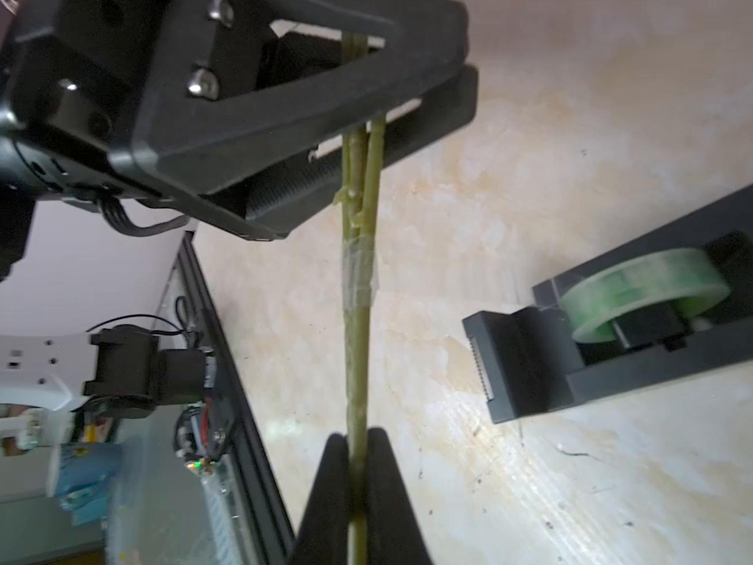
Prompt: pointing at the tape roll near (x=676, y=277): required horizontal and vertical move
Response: 9.8 cm to the right and 2.4 cm up

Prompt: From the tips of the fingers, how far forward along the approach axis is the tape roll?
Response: 3.9 cm

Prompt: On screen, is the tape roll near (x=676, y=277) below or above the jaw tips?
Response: above

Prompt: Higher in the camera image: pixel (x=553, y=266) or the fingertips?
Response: pixel (x=553, y=266)

